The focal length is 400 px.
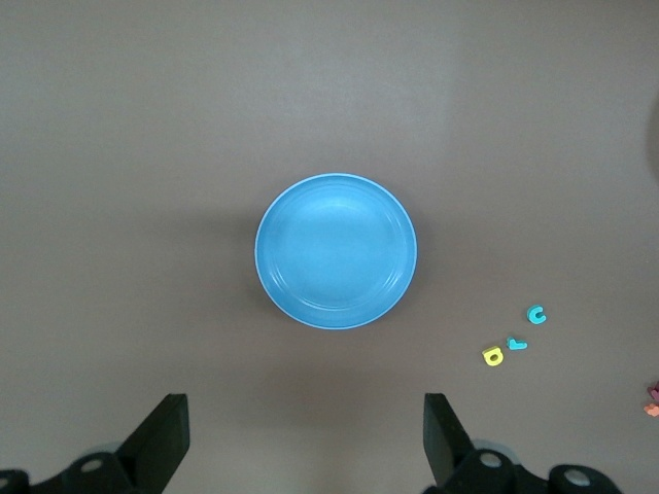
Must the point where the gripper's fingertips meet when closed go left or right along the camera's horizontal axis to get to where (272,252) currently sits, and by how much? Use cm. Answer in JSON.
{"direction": "left", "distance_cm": 6.5}

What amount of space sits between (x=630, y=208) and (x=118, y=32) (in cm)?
65.4

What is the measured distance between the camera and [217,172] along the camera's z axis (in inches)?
19.03

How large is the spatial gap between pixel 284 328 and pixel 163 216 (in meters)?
0.212

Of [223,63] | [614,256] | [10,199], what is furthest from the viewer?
[614,256]

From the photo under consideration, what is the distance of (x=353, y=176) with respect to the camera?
464 millimetres

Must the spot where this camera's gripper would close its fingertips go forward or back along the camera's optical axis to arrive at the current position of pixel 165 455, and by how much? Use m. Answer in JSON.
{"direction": "back", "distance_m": 0.036}

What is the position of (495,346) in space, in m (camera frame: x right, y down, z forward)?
(0.228, 0.132, 0.555)

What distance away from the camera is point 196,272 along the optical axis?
51.4 cm

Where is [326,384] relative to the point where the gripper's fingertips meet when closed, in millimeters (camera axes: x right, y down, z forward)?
(2, 125, 397)

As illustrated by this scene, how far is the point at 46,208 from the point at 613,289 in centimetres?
74.3

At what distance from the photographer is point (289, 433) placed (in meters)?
0.581

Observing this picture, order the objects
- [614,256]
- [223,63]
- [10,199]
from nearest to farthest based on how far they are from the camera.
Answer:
[223,63] → [10,199] → [614,256]

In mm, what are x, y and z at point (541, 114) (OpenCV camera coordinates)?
(251, -165, 477)

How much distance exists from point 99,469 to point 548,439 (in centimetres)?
67.0

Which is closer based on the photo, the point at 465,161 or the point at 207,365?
the point at 465,161

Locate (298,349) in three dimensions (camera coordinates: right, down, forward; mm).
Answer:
(-47, 134, 546)

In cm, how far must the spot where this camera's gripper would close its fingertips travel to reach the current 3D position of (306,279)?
35.3

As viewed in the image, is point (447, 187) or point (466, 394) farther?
point (466, 394)

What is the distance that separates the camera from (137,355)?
0.542 m

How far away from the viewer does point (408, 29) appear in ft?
1.474

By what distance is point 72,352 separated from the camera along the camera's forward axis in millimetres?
538

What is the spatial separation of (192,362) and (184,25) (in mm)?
420

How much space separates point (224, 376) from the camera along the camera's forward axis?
55.3 cm

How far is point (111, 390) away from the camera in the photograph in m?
0.554

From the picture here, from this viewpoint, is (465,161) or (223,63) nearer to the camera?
(223,63)

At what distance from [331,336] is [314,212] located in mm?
171
